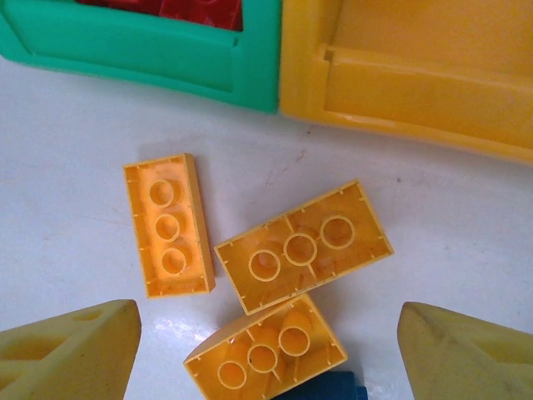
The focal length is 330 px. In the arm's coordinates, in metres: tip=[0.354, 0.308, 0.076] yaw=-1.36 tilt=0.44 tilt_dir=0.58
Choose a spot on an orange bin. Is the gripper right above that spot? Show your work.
Orange bin: pixel (428, 70)
Spot straight below the gripper: (285, 277)
Gap right in the image ≈ 0.044 m
Gap up in the image ≈ 0.070 m
Image right, in the arm's axes = (cos(yaw), sin(yaw)) = (cos(-1.36), sin(-1.36)) = (0.209, -0.978)
Image up, in the arm's axes = (-sin(yaw), cos(yaw)) = (0.978, 0.209)
Move = gap right · image right + gap up · image up = 0.044 · (0.209, -0.978) + 0.070 · (0.978, 0.209) = (0.078, -0.028) m
Target = tip + move = (0.354, 0.308) + (0.078, -0.028) = (0.432, 0.280) m
Distance to move = √(0.078² + (-0.028)²) = 0.083 m
Lined up (within 0.02 m)? 0.083 ≥ 0.02, so no
